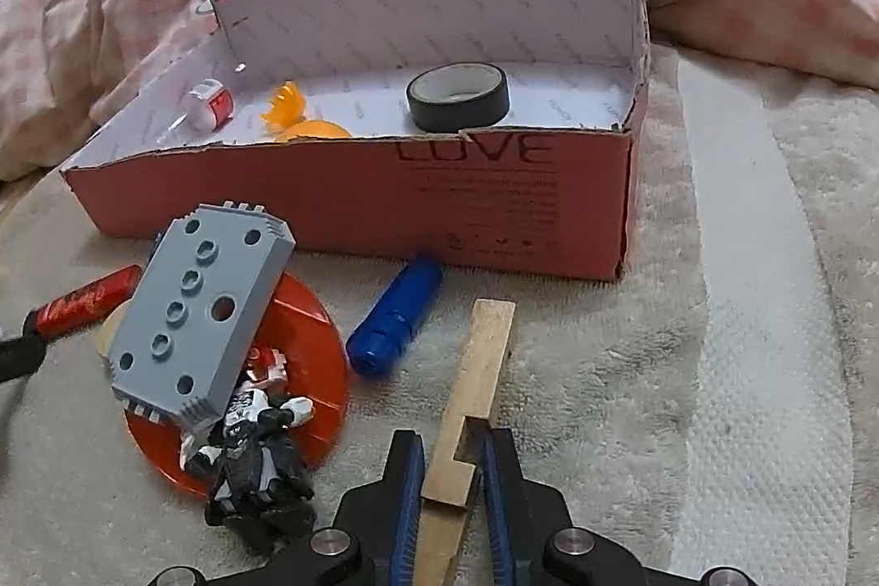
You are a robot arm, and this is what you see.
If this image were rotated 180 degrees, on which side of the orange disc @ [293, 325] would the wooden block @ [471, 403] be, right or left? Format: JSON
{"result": "left"}

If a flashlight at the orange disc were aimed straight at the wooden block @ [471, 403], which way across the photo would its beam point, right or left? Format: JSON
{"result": "right"}

